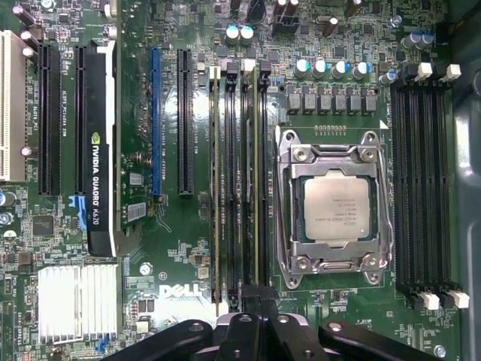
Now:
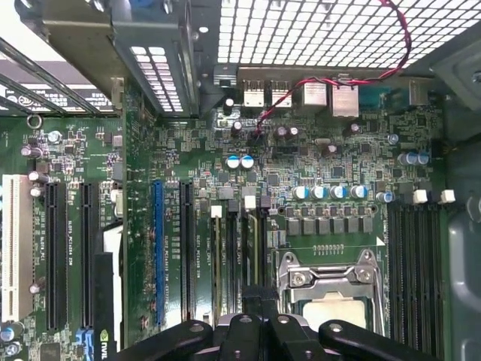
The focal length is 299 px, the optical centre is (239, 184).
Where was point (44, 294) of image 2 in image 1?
[37, 165]
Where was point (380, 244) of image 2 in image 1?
[384, 128]
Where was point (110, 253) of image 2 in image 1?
[103, 54]
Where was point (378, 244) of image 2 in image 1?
[381, 127]
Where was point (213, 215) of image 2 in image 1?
[211, 77]
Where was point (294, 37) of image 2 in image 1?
out of view
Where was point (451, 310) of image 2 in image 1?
[456, 197]
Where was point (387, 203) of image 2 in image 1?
[390, 84]
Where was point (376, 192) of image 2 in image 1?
[378, 74]
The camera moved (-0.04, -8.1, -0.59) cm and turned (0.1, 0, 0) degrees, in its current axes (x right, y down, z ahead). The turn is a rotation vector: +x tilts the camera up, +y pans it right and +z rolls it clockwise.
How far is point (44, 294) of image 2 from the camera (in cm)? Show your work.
Match in image 1: (37, 165)
Lens distortion: small
Without the rotation = (37, 165) rotated by (-0.1, 0, 0) degrees = (37, 166)
Disparity in y = 166 - 294 = -128 px
Pixels from centre = 166 - 184 = -18 px
Depth = (focal length × move down - pixels from centre × move ahead) / disparity = (299 × (-8.1) - (-18) × (-0.59)) / (-128) = (-2421.9 - 10.62) / (-128) = -2432.52 / (-128) = 19.0 cm
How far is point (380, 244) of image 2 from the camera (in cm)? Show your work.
Match in image 1: (384, 128)
Lens distortion: small
Without the rotation = (384, 128) rotated by (-0.1, 0, 0) degrees = (384, 129)
Disparity in y = 129 - 244 = -115 px
Pixels from centre = 129 - 184 = -55 px
Depth = (focal length × move down - pixels from centre × move ahead) / disparity = (299 × (-8.1) - (-55) × (-0.59)) / (-115) = (-2421.9 - 32.45) / (-115) = -2454.35 / (-115) = 21.3 cm
